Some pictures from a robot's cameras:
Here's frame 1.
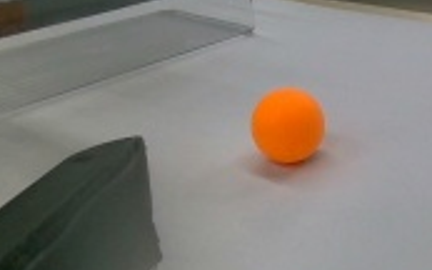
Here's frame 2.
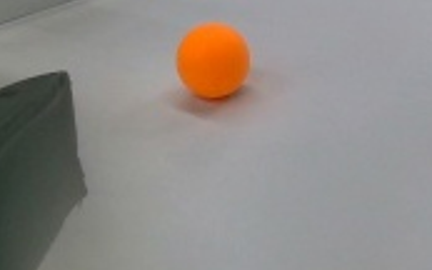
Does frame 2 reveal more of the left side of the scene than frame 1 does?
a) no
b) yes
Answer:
a) no
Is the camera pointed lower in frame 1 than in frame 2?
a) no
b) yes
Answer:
a) no
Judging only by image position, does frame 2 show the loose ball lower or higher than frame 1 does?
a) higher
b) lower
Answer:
a) higher
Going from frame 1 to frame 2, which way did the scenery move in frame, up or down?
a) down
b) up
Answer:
b) up
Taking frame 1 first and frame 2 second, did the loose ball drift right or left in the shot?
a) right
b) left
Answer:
b) left
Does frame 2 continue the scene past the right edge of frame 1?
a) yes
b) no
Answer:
a) yes
